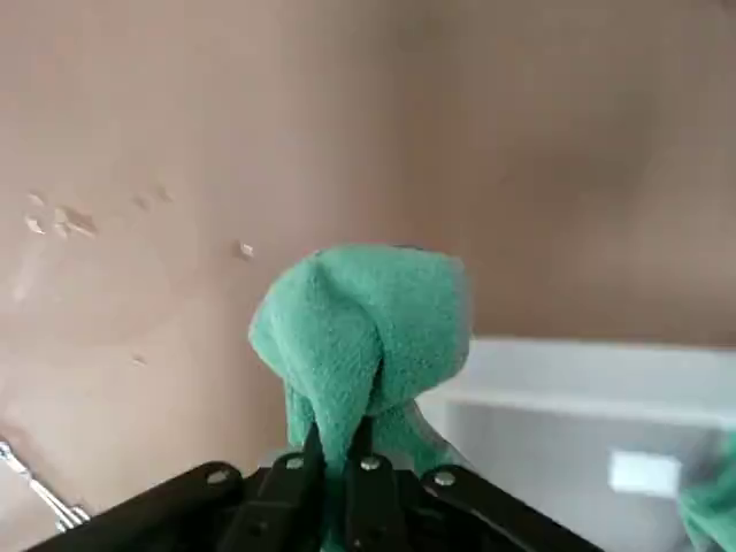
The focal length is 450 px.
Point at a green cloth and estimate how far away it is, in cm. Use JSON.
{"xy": [361, 328], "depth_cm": 12.8}
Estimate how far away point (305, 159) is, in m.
0.342
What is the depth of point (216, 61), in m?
0.335
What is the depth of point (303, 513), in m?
0.097
